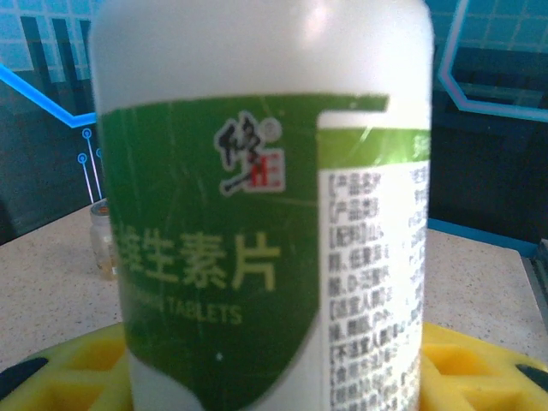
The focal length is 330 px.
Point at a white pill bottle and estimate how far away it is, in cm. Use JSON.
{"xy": [265, 124], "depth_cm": 4.6}
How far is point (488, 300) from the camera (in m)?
0.432
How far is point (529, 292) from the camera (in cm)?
45.2
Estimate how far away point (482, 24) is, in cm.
49.8
